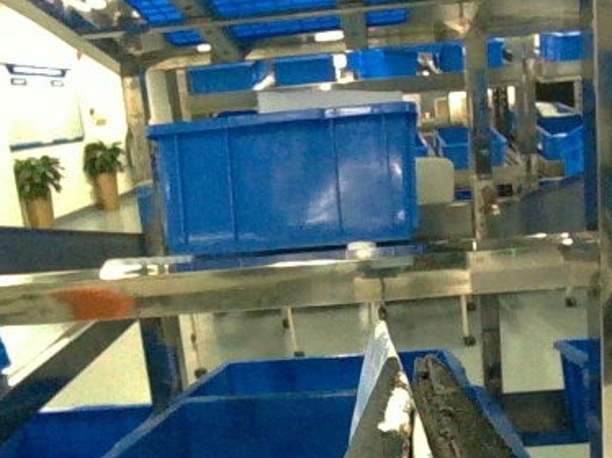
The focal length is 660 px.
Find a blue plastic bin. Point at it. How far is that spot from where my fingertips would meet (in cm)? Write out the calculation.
Where the fingertips would meet: at (406, 381), depth: about 10.0 cm
Blue plastic bin: at (300, 179), depth: about 85.2 cm
Ahead = object depth - fingertip depth = 85.2 - 10.0 = 75.2 cm
Right of the fingertips: about -7.2 cm
Down from the fingertips: about -9.2 cm
Total distance = sqrt(ahead^2 + right^2 + down^2) = sqrt(75.2^2 + (-7.2)^2 + (-9.2)^2) = 76.1 cm
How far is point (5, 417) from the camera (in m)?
0.846
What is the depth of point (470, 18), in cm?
112.2
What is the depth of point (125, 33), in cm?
103.6
